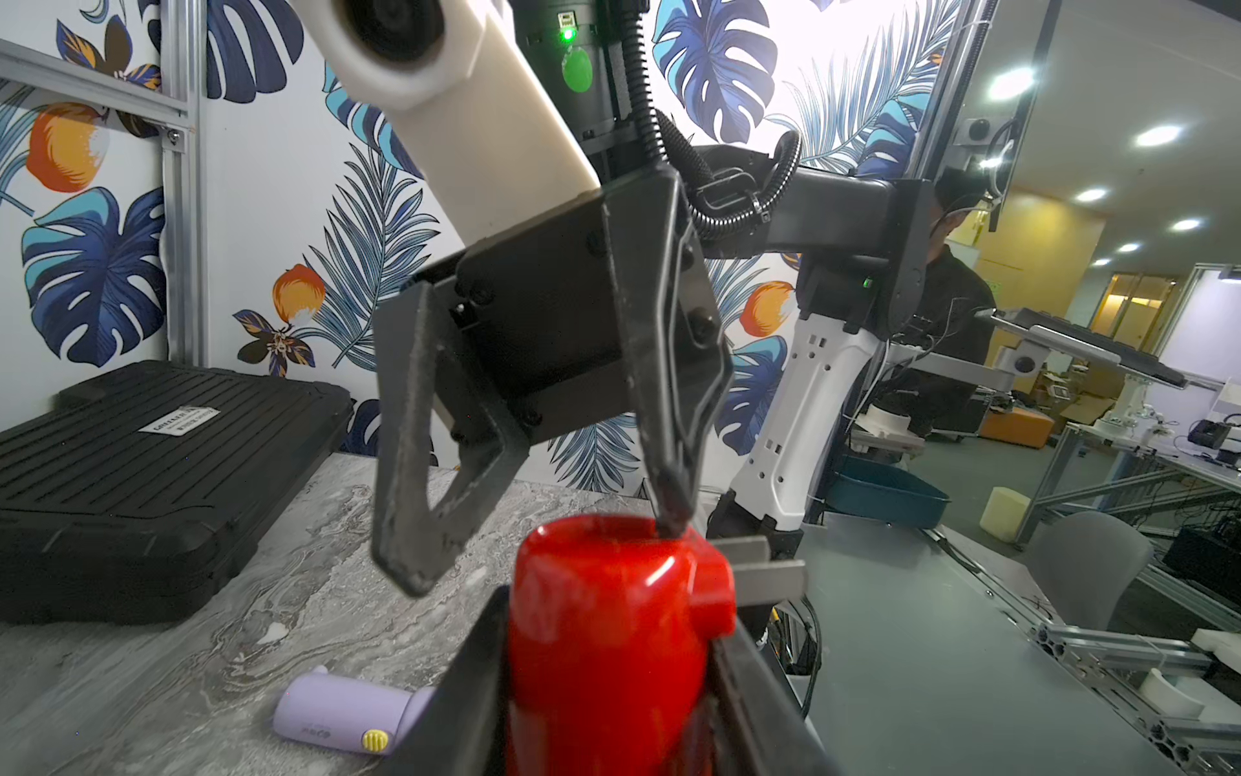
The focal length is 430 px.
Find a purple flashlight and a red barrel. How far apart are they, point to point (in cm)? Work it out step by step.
Purple flashlight: pixel (338, 712), depth ≈ 30.7 cm
Red barrel: pixel (622, 602), depth ≈ 6.7 cm
Offset in the image plane ≈ 27.6 cm
Depth offset = 30.7 - 6.7 = 24.0 cm
Total distance = sqrt(offset in the image plane^2 + depth offset^2) = sqrt(27.6^2 + 24.0^2) = 36.6 cm
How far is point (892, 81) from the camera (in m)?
0.611
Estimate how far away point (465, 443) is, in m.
0.149
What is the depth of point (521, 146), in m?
0.126
